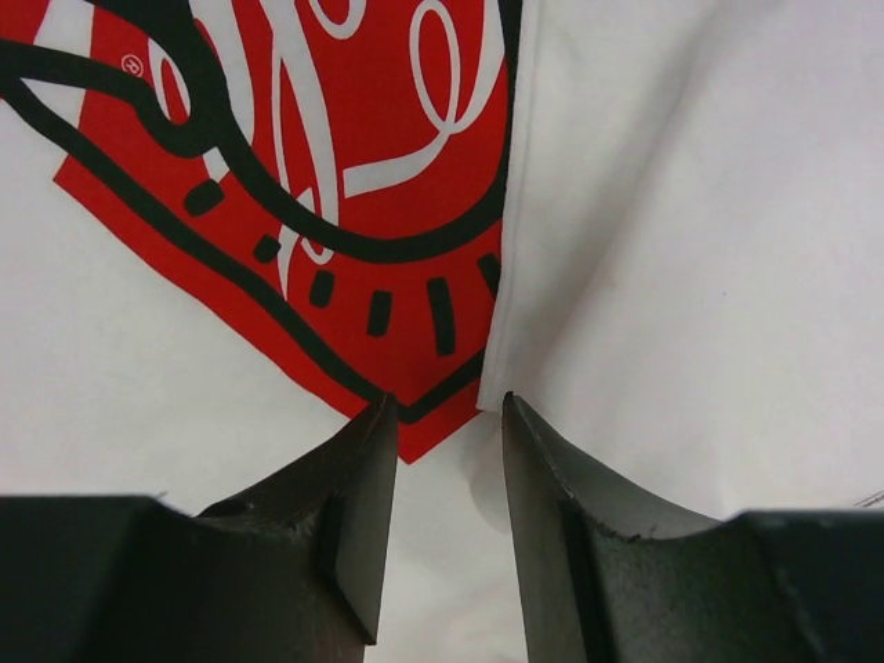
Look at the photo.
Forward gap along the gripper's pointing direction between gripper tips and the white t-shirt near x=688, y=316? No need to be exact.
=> 3cm
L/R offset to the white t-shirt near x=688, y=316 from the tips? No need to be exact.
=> 7cm right
